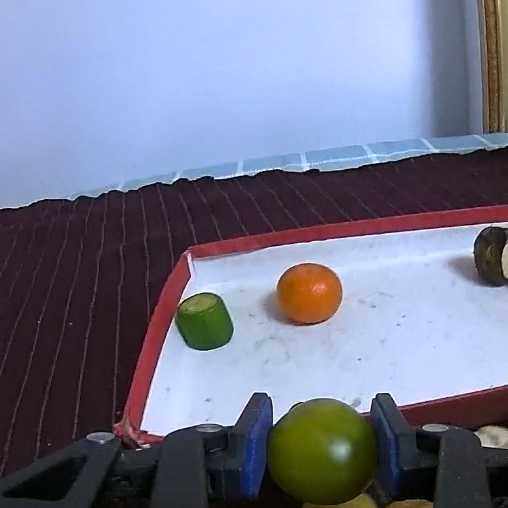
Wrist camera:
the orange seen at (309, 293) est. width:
4.2 cm
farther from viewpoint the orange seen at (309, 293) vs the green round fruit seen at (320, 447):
the orange
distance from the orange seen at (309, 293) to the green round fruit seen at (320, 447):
19.6 cm
